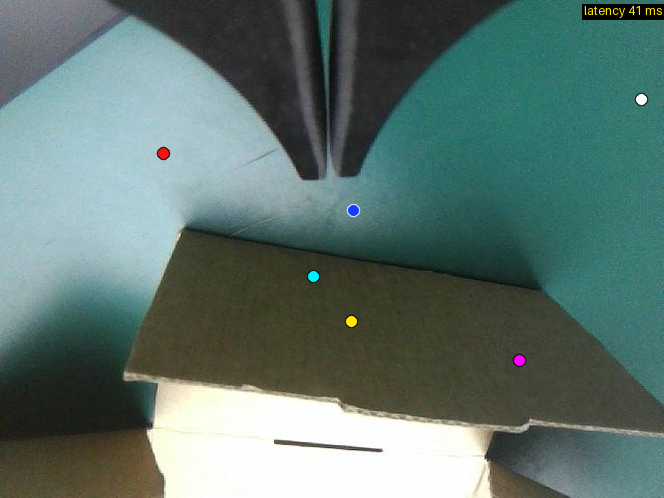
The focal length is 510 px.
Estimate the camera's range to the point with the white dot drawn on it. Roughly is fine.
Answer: 227 mm or so.
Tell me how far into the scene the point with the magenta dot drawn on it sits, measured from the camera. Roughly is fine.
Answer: That's 187 mm.
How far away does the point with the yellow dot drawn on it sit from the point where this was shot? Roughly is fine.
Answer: Roughly 184 mm.
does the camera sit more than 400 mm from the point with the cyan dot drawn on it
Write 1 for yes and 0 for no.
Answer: 0
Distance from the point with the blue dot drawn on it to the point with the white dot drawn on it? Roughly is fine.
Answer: It comes to 135 mm.
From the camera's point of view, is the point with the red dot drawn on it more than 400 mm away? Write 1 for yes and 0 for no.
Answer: 0
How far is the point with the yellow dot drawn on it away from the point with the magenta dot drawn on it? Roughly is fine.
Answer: It's about 63 mm.
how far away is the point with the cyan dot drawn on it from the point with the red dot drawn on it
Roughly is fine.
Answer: It comes to 79 mm.
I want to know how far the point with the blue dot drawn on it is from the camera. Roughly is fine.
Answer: Looks like 228 mm.
